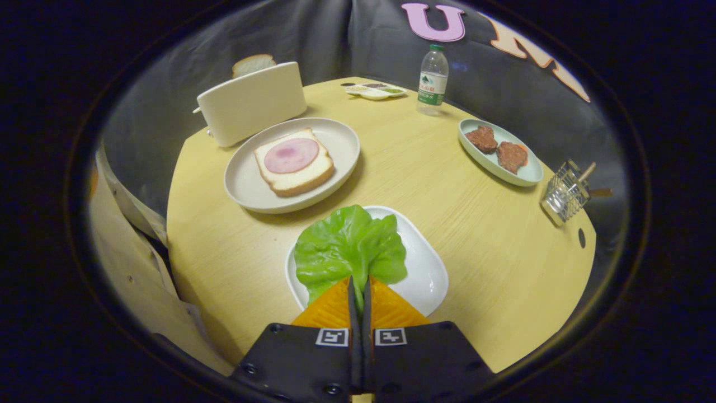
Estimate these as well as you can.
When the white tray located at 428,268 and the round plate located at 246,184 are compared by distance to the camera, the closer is the white tray.
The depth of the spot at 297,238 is twenty centimetres.
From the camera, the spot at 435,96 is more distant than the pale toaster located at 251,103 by six centimetres.
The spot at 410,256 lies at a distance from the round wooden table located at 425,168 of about seventeen centimetres.
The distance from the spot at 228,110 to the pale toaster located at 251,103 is five centimetres.
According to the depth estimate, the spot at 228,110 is twenty-two centimetres from the camera.
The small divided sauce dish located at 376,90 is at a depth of forty-three centimetres.
